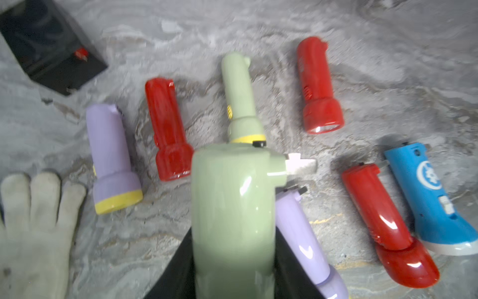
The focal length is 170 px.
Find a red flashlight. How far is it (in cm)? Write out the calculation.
Pixel: (322, 110)
Opposite edges: (305, 38), (326, 131)
Span in pixels = sqrt((326 - 305)**2 + (131 - 38)**2) = 95 px
Real span ~ 12.2 cm
Depth = focal length * real span / span in pixels = 170 * 12.2 / 95 = 21.8 cm
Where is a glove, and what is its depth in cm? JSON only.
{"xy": [48, 235], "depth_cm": 20.5}
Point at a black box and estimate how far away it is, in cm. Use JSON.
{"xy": [58, 58], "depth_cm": 19.8}
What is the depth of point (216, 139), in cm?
23.1
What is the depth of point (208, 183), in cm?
6.6
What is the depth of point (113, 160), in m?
0.194
